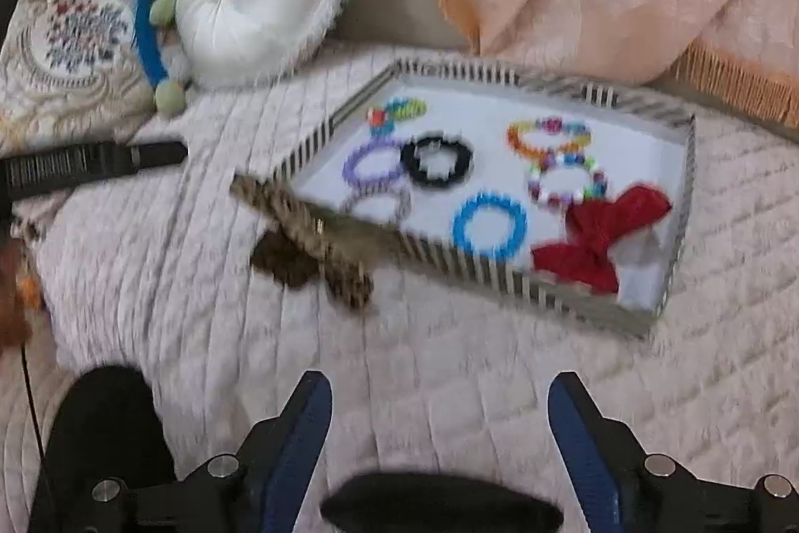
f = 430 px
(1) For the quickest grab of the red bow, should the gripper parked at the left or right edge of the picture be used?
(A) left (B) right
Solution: B
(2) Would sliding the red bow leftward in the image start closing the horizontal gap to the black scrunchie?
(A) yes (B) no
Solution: A
